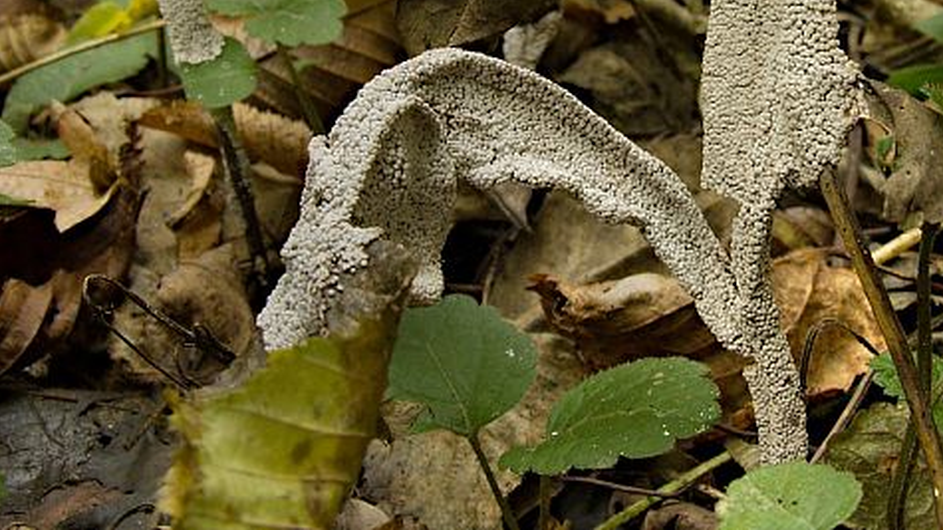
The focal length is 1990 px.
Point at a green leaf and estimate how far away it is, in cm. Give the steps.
Position in the image: (622, 415)
Opposite edges: (503, 463), (713, 382)
Size in the image = √((713 − 503)² + (463 − 382)²) = 225 px
Physical size ≈ 2.3 cm
Distance from the camera = focal length × physical size ÷ size in the image = 1990 × 2.3 ÷ 225 = 20.3 cm
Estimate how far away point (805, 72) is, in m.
0.191
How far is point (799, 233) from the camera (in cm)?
27.1
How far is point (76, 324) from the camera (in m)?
0.255
